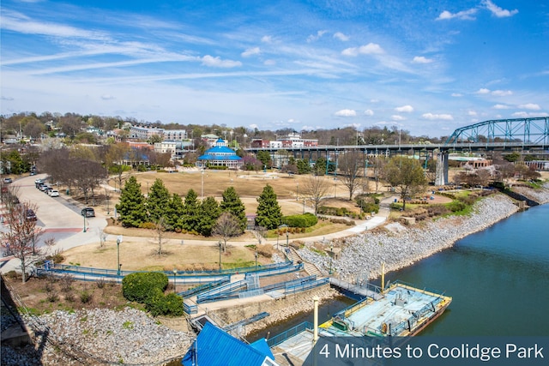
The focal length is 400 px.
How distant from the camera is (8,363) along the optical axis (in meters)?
18.0

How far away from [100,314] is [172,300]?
406 cm

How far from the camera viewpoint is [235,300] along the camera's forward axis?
25609 millimetres

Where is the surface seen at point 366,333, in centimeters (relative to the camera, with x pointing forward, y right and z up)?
(2239, 521, -853)

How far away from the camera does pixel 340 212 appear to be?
160 ft

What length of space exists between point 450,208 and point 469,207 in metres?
6.10

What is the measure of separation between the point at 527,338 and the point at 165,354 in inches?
837

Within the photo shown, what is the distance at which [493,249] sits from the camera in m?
43.5

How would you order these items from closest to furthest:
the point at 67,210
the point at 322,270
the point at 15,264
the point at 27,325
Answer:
the point at 27,325, the point at 15,264, the point at 322,270, the point at 67,210

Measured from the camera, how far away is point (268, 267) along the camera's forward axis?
3059cm

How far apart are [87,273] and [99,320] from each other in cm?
496

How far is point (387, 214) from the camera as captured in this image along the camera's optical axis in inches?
1983

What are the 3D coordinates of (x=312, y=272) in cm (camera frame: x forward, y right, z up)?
(3188, 307, -717)

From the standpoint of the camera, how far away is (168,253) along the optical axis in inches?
1247

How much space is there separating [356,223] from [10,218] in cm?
3293

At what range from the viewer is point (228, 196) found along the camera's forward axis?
126ft

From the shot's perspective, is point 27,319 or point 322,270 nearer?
point 27,319

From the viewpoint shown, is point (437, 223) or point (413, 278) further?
point (437, 223)

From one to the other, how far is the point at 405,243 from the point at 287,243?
13780 millimetres

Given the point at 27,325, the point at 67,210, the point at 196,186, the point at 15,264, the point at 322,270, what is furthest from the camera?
the point at 196,186

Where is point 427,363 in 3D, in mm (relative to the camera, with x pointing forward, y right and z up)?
(21344, 8243, -9697)

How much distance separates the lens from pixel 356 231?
41.6 m
